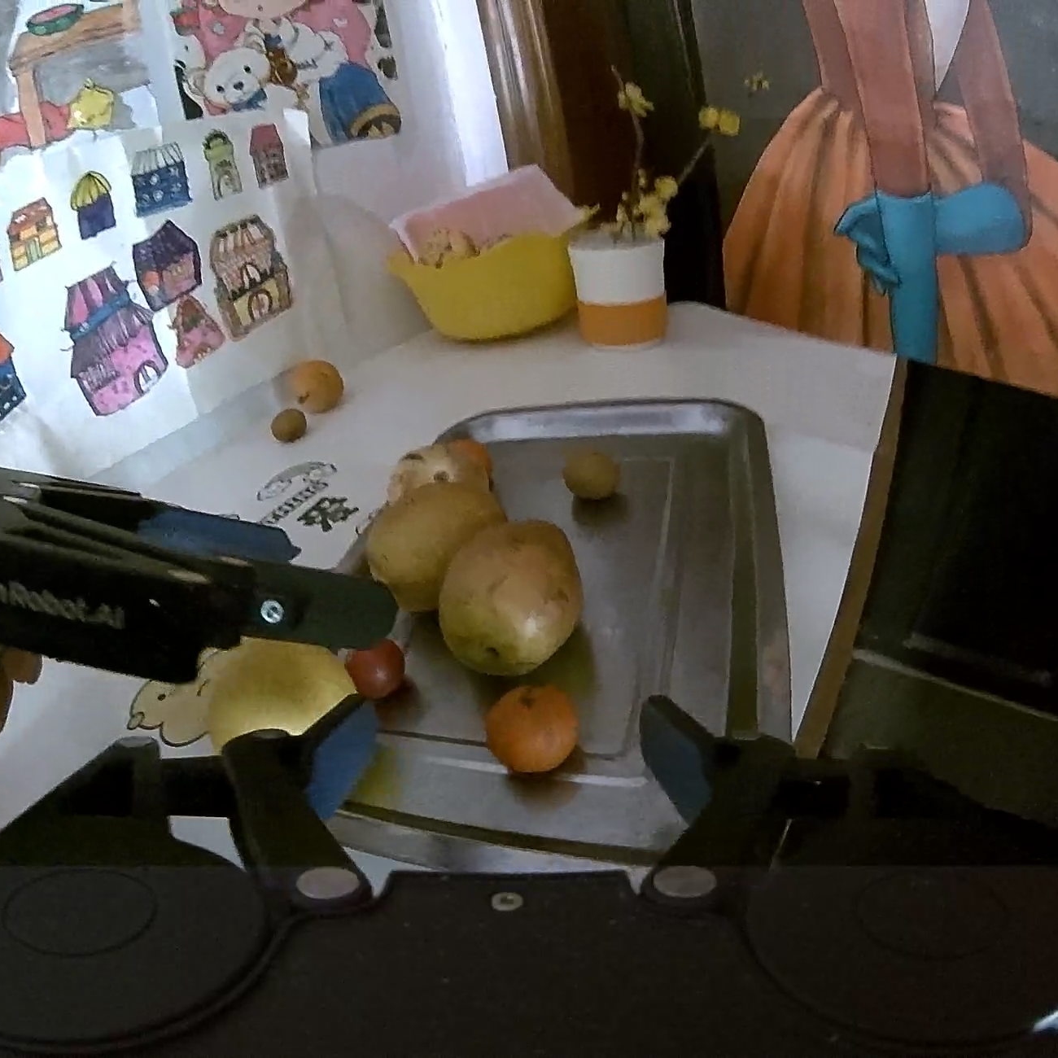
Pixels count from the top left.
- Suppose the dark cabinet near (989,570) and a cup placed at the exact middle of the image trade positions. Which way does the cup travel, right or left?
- right
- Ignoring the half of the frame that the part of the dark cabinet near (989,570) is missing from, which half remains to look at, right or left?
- right
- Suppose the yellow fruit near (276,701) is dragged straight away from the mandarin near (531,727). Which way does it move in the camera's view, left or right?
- left
